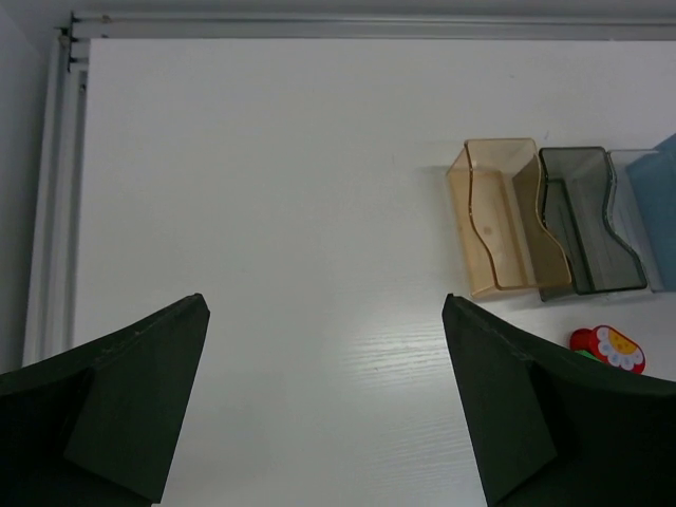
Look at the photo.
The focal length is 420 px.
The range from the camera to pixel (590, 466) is 64 millimetres.
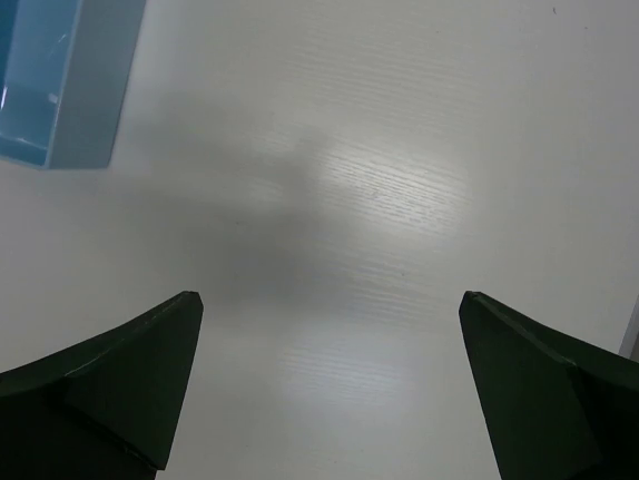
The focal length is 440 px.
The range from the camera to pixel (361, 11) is 275 millimetres.
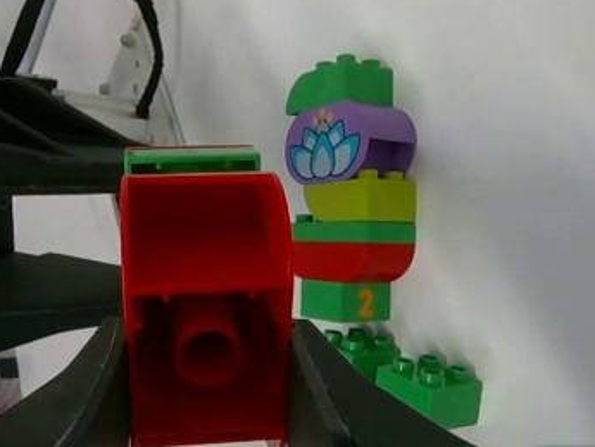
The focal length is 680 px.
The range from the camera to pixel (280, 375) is 135 millimetres.
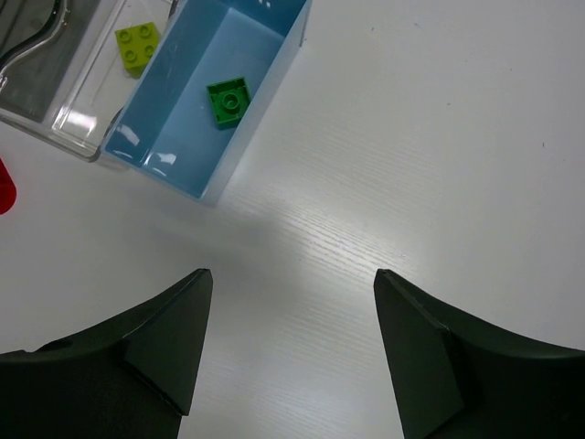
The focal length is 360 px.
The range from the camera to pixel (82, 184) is 300 millimetres.
